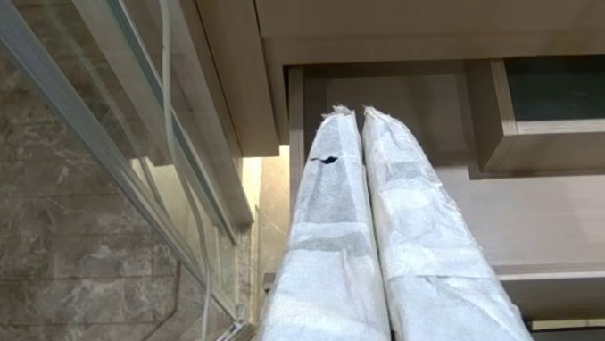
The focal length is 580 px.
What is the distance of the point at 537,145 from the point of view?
2.444 ft

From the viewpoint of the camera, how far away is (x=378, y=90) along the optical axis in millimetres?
853

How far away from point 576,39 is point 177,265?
70.2 cm

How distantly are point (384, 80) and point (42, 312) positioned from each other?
0.66 m

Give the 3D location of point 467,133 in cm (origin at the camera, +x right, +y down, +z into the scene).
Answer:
(23.8, -5.4, 82.8)

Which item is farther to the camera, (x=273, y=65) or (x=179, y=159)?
(x=273, y=65)

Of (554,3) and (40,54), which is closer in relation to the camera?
(40,54)

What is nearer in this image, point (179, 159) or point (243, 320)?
point (179, 159)

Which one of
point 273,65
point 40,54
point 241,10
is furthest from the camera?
point 273,65

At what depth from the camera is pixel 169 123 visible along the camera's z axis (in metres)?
0.51

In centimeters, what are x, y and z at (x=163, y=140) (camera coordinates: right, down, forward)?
(-12.9, -2.8, 52.8)

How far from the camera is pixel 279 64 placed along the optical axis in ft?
2.22

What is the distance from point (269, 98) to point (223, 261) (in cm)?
29.8

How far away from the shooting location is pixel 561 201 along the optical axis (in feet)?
2.60

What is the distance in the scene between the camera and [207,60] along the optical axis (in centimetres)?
60.9

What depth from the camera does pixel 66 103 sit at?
33.1 cm

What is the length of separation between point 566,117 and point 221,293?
565 mm

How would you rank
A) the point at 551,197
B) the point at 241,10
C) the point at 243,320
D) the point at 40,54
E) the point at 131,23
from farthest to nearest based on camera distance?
the point at 243,320, the point at 551,197, the point at 241,10, the point at 131,23, the point at 40,54

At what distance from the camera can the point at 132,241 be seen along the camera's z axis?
996mm

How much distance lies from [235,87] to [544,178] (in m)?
0.45

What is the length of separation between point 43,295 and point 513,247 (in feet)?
2.44

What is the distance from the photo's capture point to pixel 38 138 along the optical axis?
1.07 metres

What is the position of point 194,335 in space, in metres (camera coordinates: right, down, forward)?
(-0.176, 0.264, 0.921)
